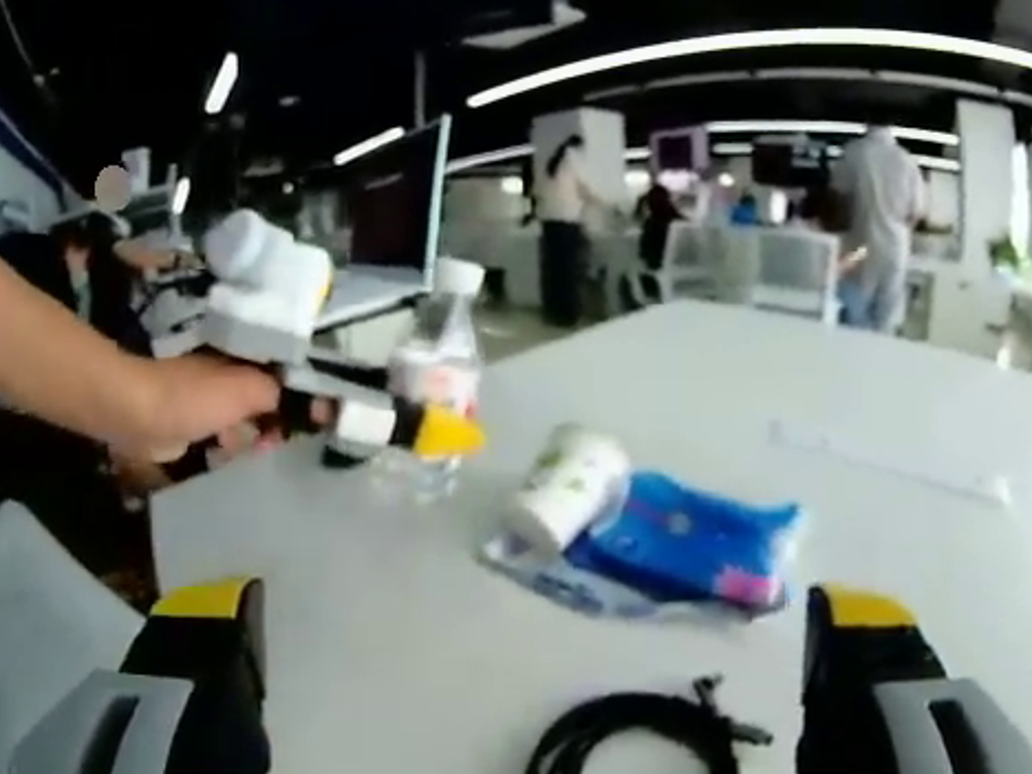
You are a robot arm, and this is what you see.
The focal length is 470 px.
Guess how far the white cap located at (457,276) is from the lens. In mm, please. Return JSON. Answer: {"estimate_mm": 289}
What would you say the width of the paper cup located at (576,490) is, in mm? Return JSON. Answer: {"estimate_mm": 68}
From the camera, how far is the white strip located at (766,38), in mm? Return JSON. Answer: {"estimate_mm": 2723}
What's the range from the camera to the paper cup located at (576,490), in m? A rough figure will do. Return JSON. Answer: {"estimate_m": 0.32}
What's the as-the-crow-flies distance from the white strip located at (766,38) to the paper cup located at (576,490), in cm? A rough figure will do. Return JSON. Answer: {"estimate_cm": 427}
